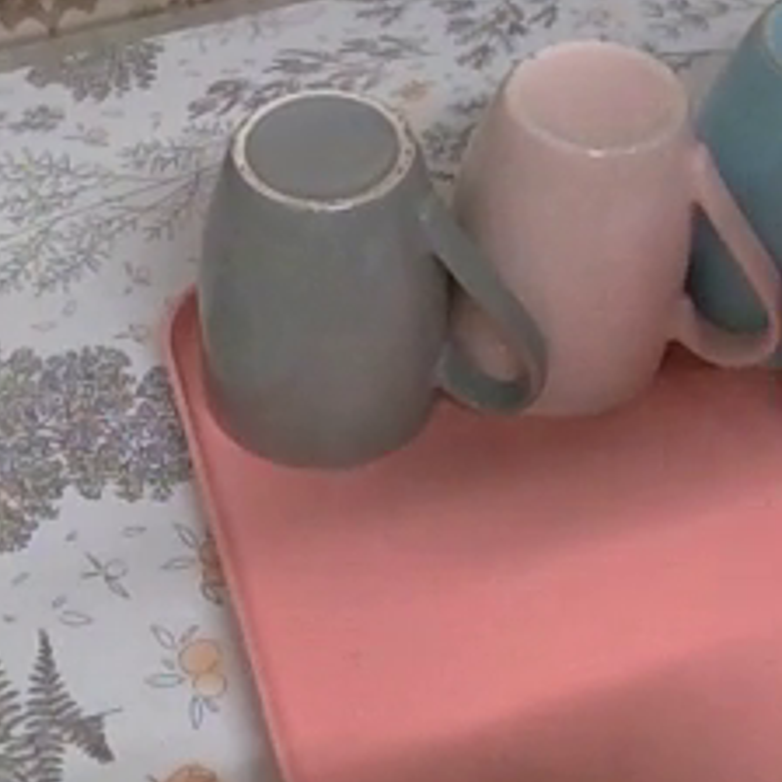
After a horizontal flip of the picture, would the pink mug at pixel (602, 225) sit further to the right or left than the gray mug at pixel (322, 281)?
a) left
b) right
a) left
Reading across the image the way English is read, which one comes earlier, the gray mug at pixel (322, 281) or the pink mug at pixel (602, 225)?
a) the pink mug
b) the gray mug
b) the gray mug
